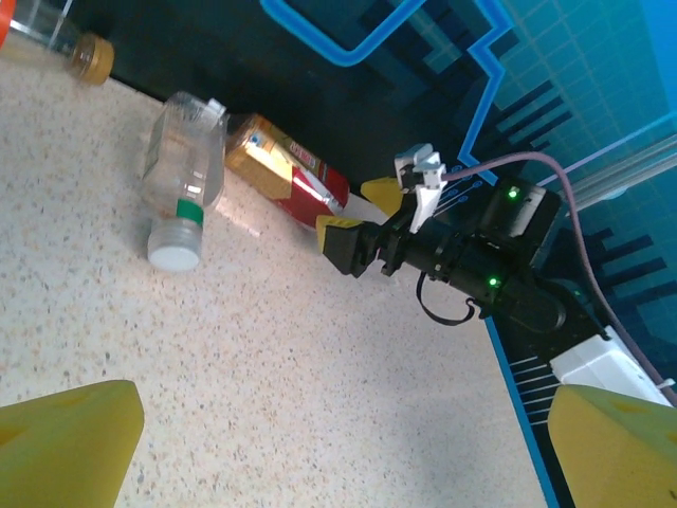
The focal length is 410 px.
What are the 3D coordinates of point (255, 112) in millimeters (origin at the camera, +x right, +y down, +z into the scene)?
(-95, -161, 470)

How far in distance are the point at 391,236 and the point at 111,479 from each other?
1.135 ft

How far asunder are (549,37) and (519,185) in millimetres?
211

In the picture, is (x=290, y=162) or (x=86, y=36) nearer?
(x=86, y=36)

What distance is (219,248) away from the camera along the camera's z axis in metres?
0.397

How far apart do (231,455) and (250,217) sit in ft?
0.770

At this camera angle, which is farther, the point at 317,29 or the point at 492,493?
the point at 492,493

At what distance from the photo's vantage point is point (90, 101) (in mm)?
362

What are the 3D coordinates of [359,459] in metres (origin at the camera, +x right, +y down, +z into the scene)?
(0.021, 0.206, 0.408)

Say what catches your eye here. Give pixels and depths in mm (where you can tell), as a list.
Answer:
- green ring (189, 212)
- red-and-gold bottle (284, 170): 434 mm
- orange bottle (37, 30): 313 mm

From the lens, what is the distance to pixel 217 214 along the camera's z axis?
414 millimetres

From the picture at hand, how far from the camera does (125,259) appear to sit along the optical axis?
0.322m

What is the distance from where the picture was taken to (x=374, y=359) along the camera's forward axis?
1.625ft

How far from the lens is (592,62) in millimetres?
503

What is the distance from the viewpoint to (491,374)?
2.325 ft

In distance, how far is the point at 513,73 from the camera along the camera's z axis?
49.5 cm

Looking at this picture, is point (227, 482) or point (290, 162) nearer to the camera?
point (227, 482)

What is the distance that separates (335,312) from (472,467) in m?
0.289
